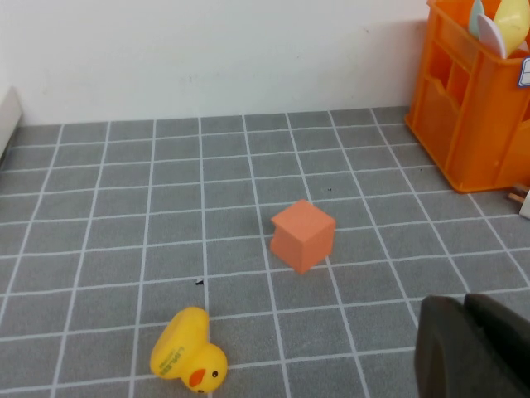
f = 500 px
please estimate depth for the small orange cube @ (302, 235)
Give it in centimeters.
38.0 cm.
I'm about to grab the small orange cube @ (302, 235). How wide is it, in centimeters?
5.5 cm.
